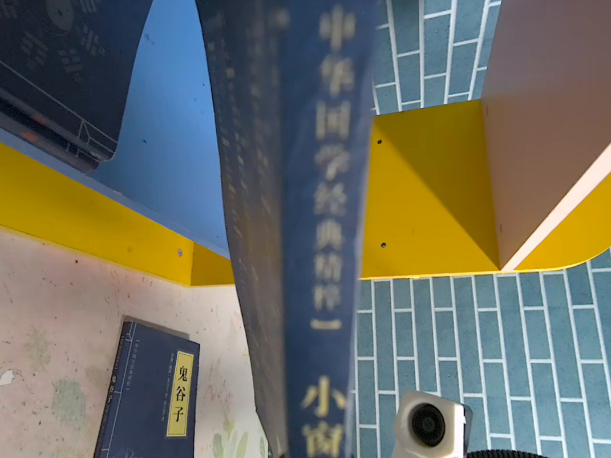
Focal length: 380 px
Query: What depth would a depth sensor at the camera report for the spot at pixel column 181, row 416? (in millimeters) Roughly is fine. Answer in JSON.
Result: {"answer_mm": 480}
Query: Report the depth value at the spot at pixel column 43, row 452. (in millimeters) Roughly is fine. Answer in JSON.
Result: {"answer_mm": 323}
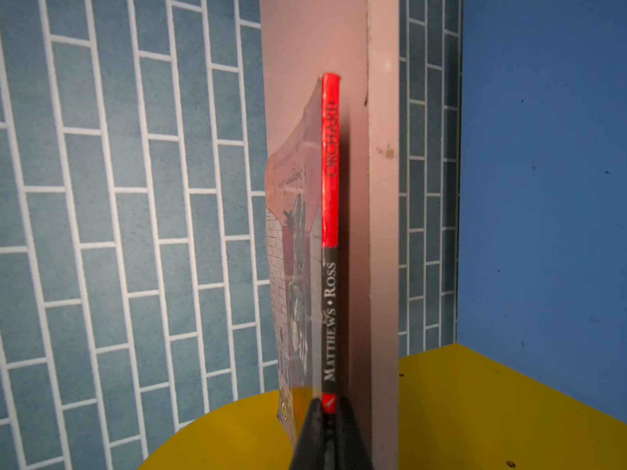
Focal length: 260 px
Query: What depth would a depth sensor at the camera report for the spot at pixel column 137, row 442? (in millimeters) Roughly is fine. Answer in JSON.
Result: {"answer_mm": 352}
Query: Report the depth value at the spot at pixel column 45, row 83. (in millimeters) Roughly is fine. Answer in JSON.
Result: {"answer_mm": 311}
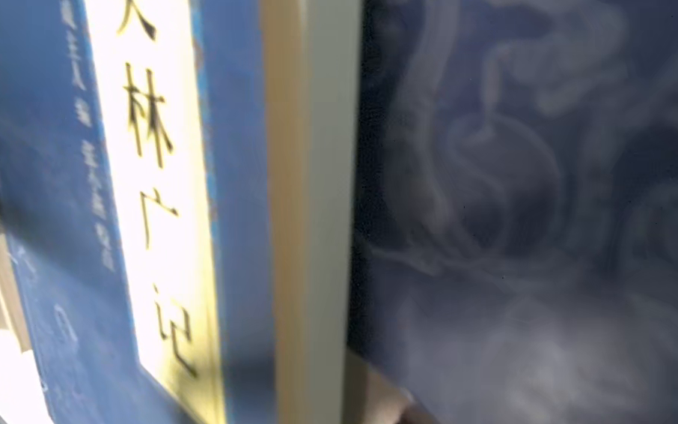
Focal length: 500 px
Query: What depth would a depth sensor at the camera report for the spot at pixel column 37, row 112? (in millimeters) Roughly is fine. Answer in JSON.
Result: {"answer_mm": 112}
Query: Report the depth value at the spot at pixel column 191, row 174. (in millimeters) Roughly is fine. Answer in JSON.
Result: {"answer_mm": 79}
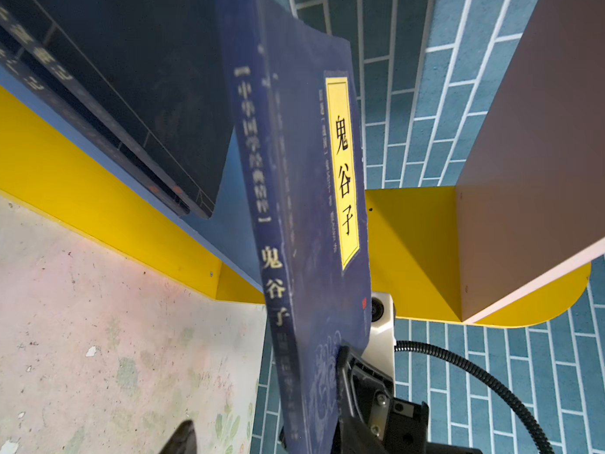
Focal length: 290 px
Query: What depth would a depth sensor at the camera report for the spot at pixel column 66, row 241? (in millimeters) Roughly is fine. Answer in JSON.
Result: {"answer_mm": 257}
Query: Report the depth value at the spot at pixel column 246, row 46. (in millimeters) Roughly is fine. Answer in JSON.
Result: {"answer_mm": 69}
